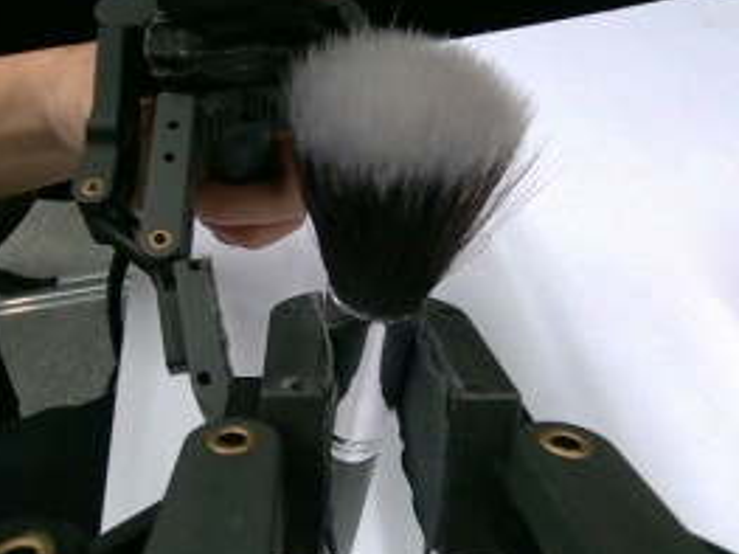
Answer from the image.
What distance separates the surface at (x=515, y=440) from the shiny metal ferrule located at (x=355, y=411) (inches)? Answer in a sentence.
The 3D distance between the surface at (x=515, y=440) and the shiny metal ferrule located at (x=355, y=411) comes to 1.1 in.
What's the depth to the shiny metal ferrule located at (x=355, y=411) (inches)? Answer in a sentence.
The estimated depth of the shiny metal ferrule located at (x=355, y=411) from the camera is 3.7 in.
Looking at this photo, what's the depth of the surface at (x=515, y=440) (inches)? Answer in a sentence.
The camera sees the surface at (x=515, y=440) at a depth of 2.8 in.
